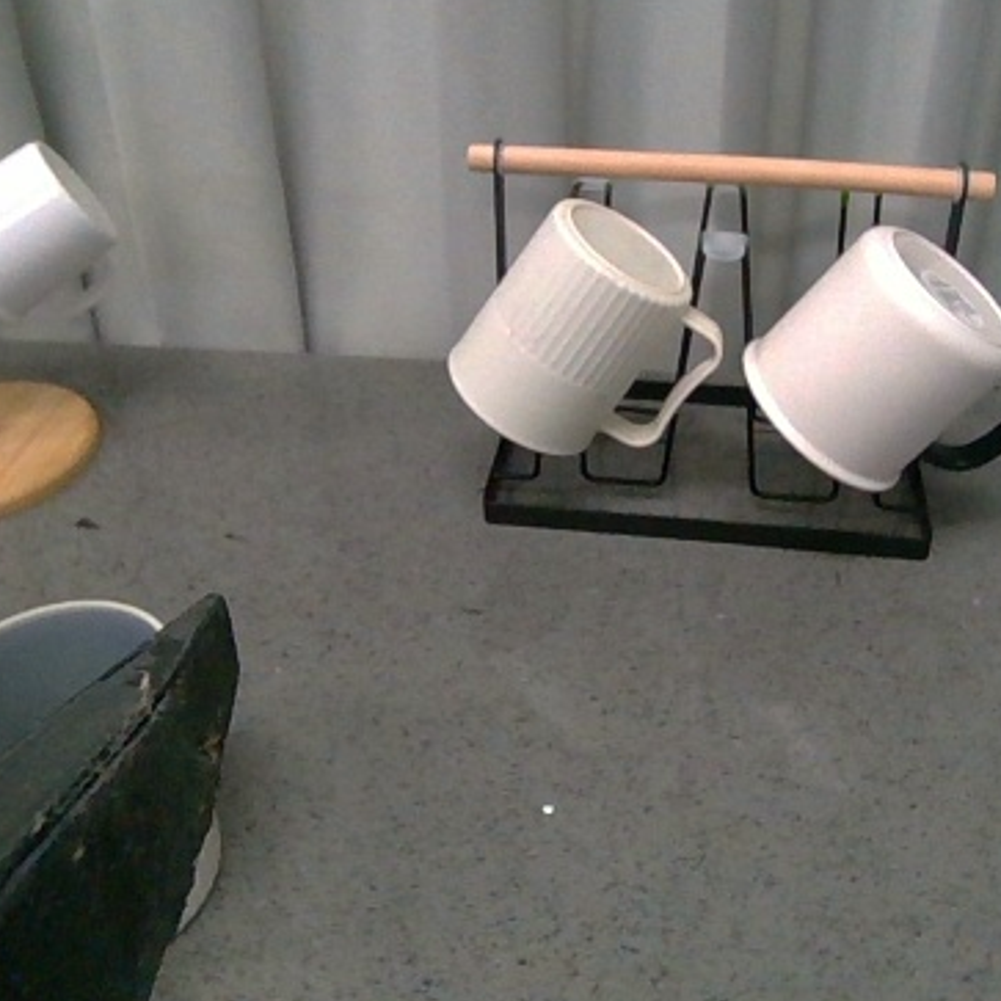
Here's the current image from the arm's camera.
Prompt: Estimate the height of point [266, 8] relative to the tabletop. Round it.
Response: 21 cm.

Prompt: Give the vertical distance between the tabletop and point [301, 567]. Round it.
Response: 0 cm.

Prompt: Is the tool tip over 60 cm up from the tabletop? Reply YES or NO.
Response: NO.

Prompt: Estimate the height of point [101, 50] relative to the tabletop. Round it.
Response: 20 cm.

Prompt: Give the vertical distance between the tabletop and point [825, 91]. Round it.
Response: 17 cm.

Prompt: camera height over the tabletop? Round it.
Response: 35 cm.

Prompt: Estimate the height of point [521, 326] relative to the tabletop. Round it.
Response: 12 cm.

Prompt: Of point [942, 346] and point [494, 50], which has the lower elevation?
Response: Point [942, 346].

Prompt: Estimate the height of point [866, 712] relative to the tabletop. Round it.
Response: 0 cm.

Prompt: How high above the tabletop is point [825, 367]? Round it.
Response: 12 cm.

